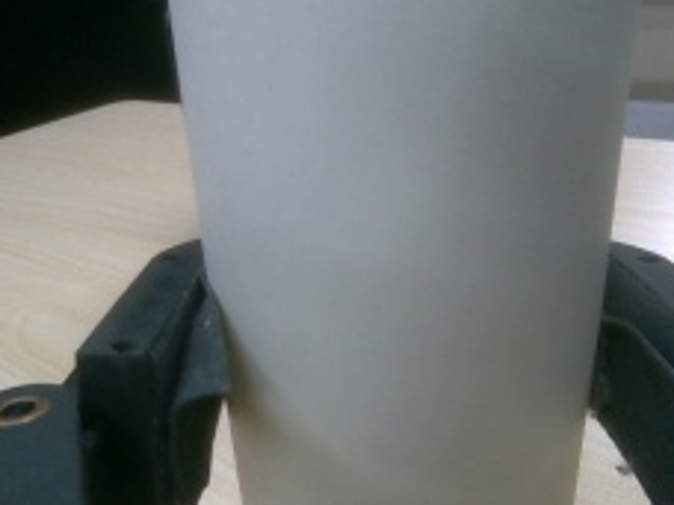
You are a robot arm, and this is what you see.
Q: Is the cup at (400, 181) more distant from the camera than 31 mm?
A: Yes.
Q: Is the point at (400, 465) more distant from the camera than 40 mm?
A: Yes.
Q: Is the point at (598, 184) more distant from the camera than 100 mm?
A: No.
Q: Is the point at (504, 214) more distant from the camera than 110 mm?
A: No.
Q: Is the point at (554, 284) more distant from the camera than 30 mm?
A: Yes.
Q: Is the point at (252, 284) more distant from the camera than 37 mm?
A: Yes.
